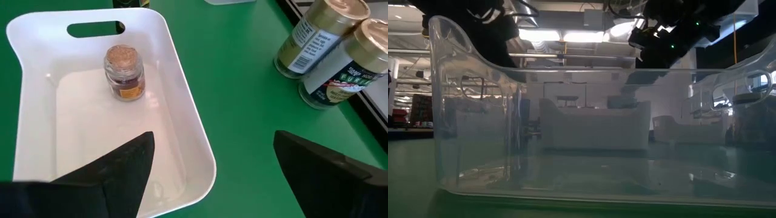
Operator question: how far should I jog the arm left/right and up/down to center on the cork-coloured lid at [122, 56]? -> Left 8 cm and up 3 cm
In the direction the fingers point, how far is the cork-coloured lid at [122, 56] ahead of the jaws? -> About 11 cm
